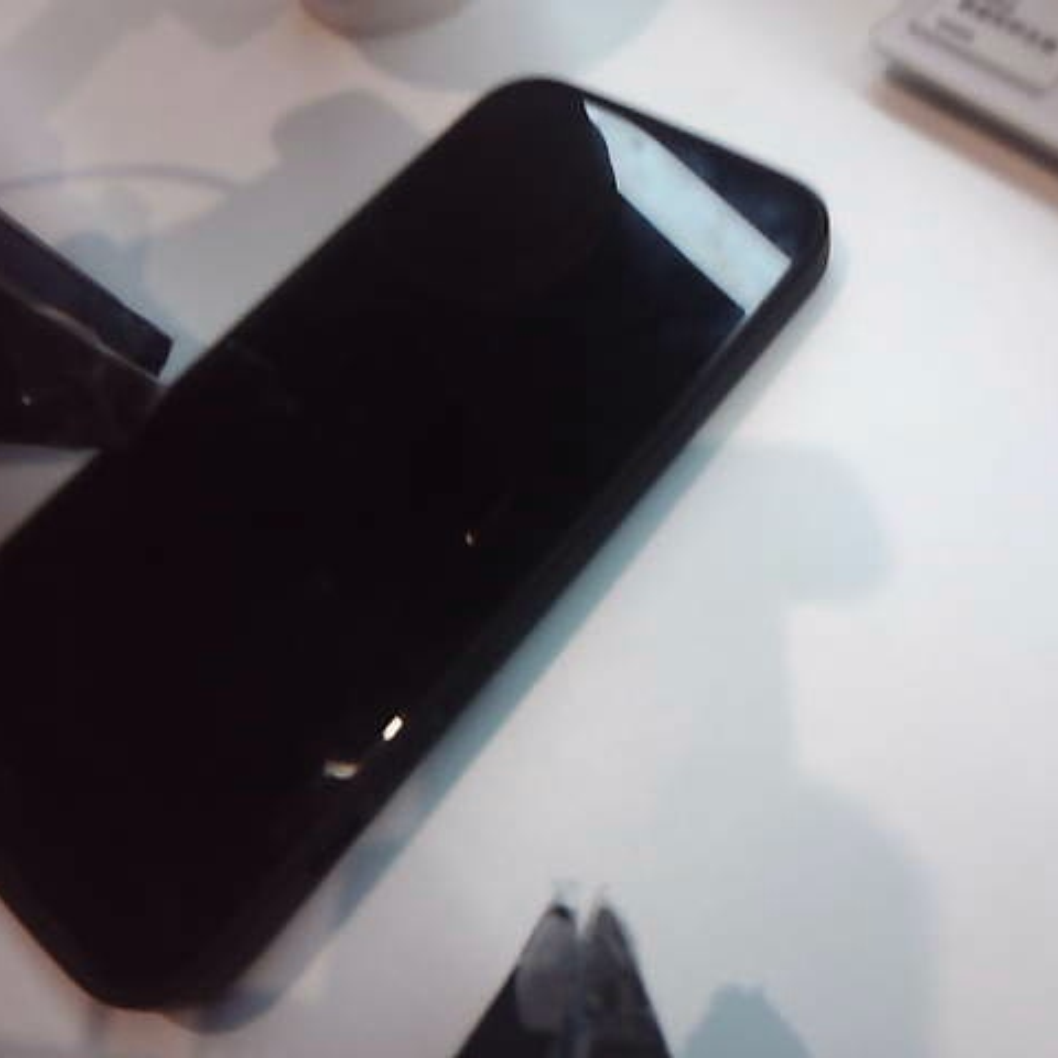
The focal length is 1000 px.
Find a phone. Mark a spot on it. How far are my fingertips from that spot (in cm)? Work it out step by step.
Where the fingertips would meet: pixel (576, 915), depth ≈ 9.6 cm
Phone: pixel (373, 530), depth ≈ 15.5 cm
Forward = object depth − fingertip depth = 15.5 − 9.6 = 5.9 cm
Right of the fingertips ≈ -3.7 cm
Down from the fingertips ≈ -3.6 cm
Total distance = √(forward² + right² + down²) = √(5.9² + (-3.7)² + (-3.6)²) = 7.8 cm
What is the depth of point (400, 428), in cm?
16.3
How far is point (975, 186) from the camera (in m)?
0.18
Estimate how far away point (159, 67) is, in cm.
23.4
